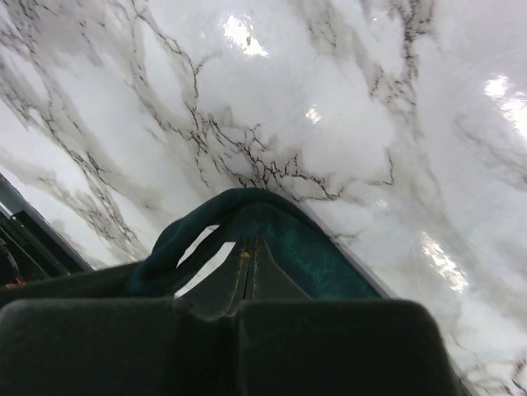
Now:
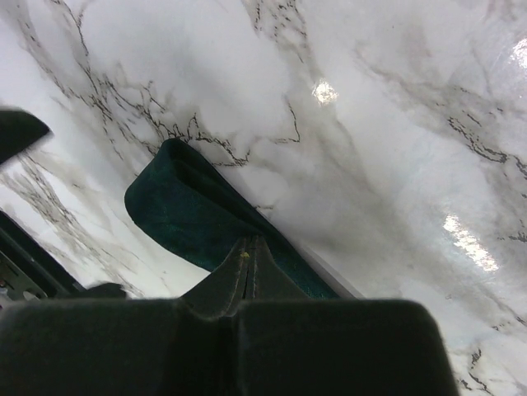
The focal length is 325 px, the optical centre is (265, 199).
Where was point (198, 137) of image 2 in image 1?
[295, 174]
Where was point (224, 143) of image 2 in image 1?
[319, 181]
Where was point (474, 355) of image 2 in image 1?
[519, 364]
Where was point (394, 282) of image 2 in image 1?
[456, 302]
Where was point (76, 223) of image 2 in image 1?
[135, 241]
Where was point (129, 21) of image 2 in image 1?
[249, 75]
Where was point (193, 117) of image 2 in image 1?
[293, 157]
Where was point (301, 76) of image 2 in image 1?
[404, 135]
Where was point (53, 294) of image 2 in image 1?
hidden
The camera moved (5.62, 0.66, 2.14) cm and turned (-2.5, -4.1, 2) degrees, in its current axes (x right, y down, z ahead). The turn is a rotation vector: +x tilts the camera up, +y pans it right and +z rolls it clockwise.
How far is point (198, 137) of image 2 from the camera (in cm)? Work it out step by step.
In image 1: (295, 174)
Lens distortion: small
With the camera's turn undone = (295, 174) rotated by (2.5, 4.1, -2) degrees = (318, 158)
Disparity in x = 318 - 198 = 120 px
Pixels from centre = 318 - 265 = 53 px
Depth = (focal length × move right - pixels from centre × move ahead) / disparity = (325 × 5.62 - 53 × 2.14) / 120 = (1826.5 - 113.42) / 120 = 1713.08 / 120 = 14.3 cm
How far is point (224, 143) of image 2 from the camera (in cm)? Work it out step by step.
In image 1: (319, 181)
Lens distortion: small
With the camera's turn undone = (319, 181) rotated by (2.5, 4.1, -2) degrees = (343, 164)
Disparity in x = 343 - 224 = 119 px
Pixels from centre = 343 - 265 = 78 px
Depth = (focal length × move right - pixels from centre × move ahead) / disparity = (325 × 5.62 - 78 × 2.14) / 119 = (1826.5 - 166.92) / 119 = 1659.58 / 119 = 13.9 cm
